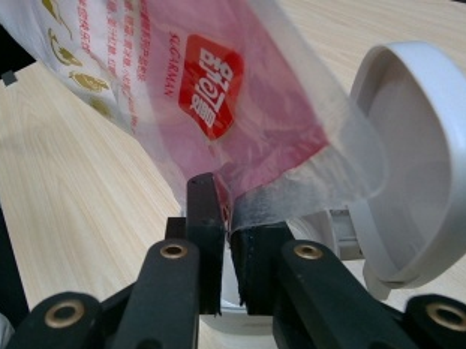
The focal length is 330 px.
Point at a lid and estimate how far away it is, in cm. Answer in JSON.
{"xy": [421, 222], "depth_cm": 10.7}
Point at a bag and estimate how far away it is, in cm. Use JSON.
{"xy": [201, 71], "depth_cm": 9.1}
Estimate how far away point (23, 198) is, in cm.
35.8
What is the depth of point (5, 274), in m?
0.39
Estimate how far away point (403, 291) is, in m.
0.22
